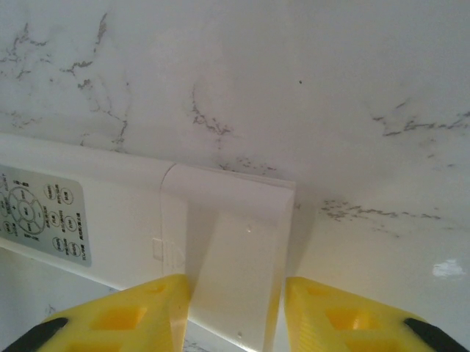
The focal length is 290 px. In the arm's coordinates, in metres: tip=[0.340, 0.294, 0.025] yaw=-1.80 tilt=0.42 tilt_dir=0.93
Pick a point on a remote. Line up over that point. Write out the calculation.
Remote: at (117, 213)
Spot straight below the gripper: (236, 289)
Error right in the image ≈ -0.042 m
Error up in the image ≈ 0.022 m
Image right, in the arm's axes = (cos(yaw), sin(yaw)) = (cos(-1.80), sin(-1.80)) = (-0.227, -0.974)
Image up, in the arm's axes = (-sin(yaw), cos(yaw)) = (0.974, -0.227)
Move = error right × image right + error up × image up = -0.042 × (-0.227, -0.974) + 0.022 × (0.974, -0.227) = (0.031, 0.036) m
Target = tip + move = (0.340, 0.294) + (0.031, 0.036) = (0.371, 0.330) m
Length of the move = √(0.031² + 0.036²) = 0.048 m
Lined up to begin with (within 0.02 m)? 0.048 ≥ 0.02, so no
